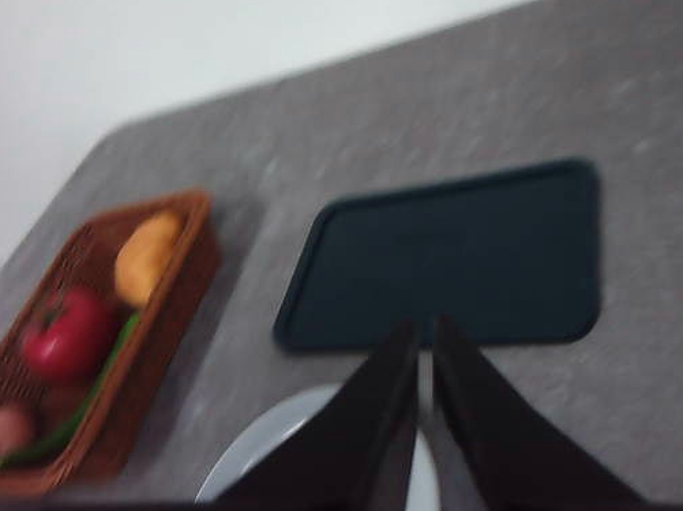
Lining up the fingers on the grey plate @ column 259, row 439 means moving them 4.6 in left and 9.9 in down.
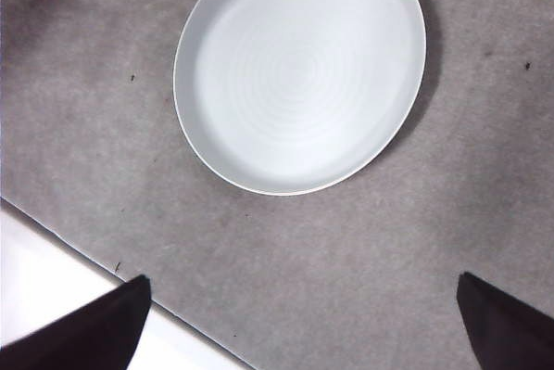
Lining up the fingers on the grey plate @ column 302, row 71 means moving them 0.1 in left and 1.6 in up.
